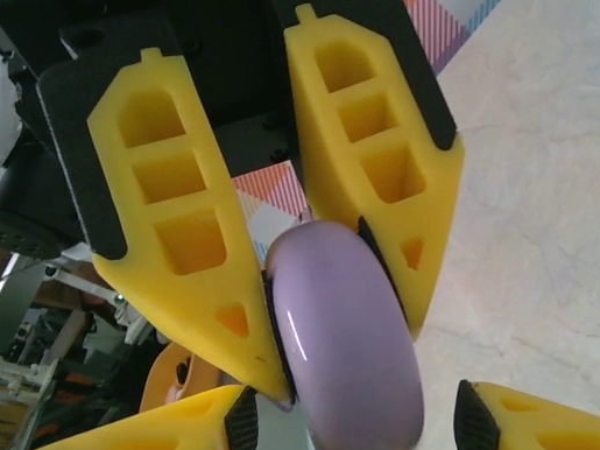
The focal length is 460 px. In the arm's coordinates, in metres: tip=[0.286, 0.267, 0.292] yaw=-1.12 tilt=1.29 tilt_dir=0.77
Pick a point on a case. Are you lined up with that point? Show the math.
Case: at (346, 379)
Going straight down, the gripper lands at: (354, 407)
Offset right in the image ~ 0.020 m
Offset up in the image ~ -0.006 m (as if seen from straight overhead; perspective puts the point's pixel above the landing spot)
Image right, in the arm's axes = (cos(yaw), sin(yaw)) = (cos(-1.12), sin(-1.12)) = (0.436, -0.900)
Image up, in the arm's axes = (-sin(yaw), cos(yaw)) = (0.900, 0.436)
Move = offset right * image right + offset up * image up = 0.020 * (0.436, -0.900) + (-0.006) * (0.900, 0.436) = (0.003, -0.021) m
Target = tip + move = (0.286, 0.267) + (0.003, -0.021) = (0.289, 0.246) m
Length of the move = sqrt(0.003**2 + (-0.021)**2) = 0.021 m
Lined up (within 0.02 m)? 0.021 >= 0.02, so no
